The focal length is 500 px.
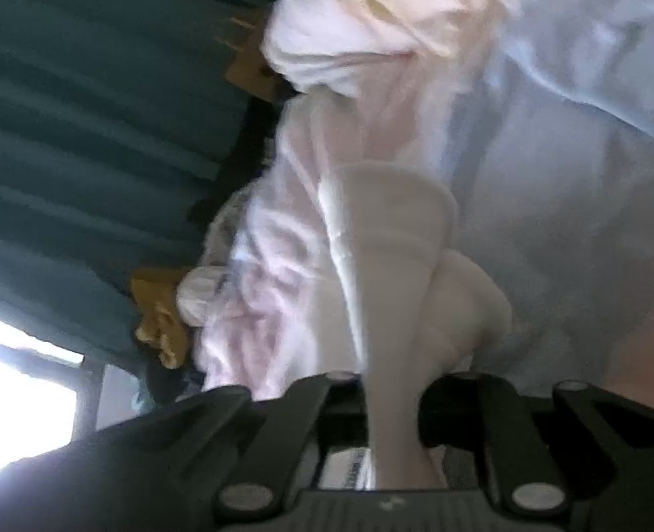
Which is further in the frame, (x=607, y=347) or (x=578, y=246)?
(x=578, y=246)

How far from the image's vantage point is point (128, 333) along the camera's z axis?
1439mm

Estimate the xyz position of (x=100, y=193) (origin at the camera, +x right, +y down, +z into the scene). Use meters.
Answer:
(-0.764, -0.230, 1.545)

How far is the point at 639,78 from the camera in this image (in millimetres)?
178

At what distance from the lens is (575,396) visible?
82 millimetres

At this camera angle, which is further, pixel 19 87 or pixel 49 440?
pixel 49 440

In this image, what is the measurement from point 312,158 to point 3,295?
1.34 meters

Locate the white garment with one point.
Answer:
(393, 248)

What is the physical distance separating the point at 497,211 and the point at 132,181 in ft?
5.08

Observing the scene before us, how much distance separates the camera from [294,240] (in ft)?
1.59

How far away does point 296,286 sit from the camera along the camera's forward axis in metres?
0.47

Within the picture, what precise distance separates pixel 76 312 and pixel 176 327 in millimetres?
457

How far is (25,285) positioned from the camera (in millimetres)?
1384

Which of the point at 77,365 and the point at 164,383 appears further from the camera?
the point at 77,365

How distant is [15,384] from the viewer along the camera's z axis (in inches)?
63.34

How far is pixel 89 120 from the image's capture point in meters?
1.54

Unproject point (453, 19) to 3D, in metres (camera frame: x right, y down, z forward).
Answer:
(0.091, -0.186, 0.336)

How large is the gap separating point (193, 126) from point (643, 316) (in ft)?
5.57
